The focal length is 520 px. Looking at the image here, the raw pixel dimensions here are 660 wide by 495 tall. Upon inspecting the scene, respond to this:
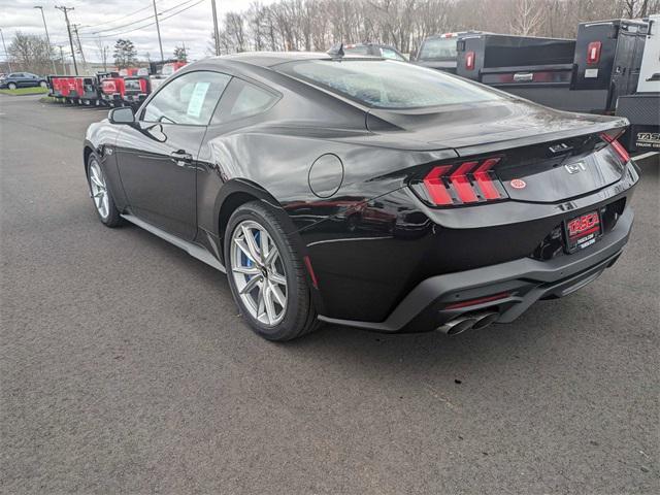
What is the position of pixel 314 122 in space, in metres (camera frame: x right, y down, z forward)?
(-0.08, -0.63, 2.64)

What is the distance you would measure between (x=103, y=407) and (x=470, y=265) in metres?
1.74

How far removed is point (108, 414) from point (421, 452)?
1370 mm

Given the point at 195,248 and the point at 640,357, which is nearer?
the point at 640,357

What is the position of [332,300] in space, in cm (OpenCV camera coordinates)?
(1, 25, 247)

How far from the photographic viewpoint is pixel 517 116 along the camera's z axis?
268 cm

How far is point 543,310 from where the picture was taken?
10.4ft

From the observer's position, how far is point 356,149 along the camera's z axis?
2260mm

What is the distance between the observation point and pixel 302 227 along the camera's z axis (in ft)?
8.05

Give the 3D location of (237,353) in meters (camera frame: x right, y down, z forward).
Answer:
(-0.49, 0.57, 2.81)

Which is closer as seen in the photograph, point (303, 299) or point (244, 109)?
point (303, 299)

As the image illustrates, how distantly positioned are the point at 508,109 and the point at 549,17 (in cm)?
3816

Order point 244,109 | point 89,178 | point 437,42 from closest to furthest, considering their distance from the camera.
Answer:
point 244,109, point 89,178, point 437,42

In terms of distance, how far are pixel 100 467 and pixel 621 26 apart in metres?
9.09

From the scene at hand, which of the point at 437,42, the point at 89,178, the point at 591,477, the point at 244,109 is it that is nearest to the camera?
the point at 591,477

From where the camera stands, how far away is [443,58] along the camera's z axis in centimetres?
1426

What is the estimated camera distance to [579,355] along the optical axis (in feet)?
8.87

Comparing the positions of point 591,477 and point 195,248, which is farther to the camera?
point 195,248

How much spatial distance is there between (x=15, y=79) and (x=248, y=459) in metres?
70.3

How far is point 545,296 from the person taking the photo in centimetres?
239

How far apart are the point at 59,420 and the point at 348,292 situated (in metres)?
1.38

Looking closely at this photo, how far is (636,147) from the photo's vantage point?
668cm

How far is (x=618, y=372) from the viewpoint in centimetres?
254
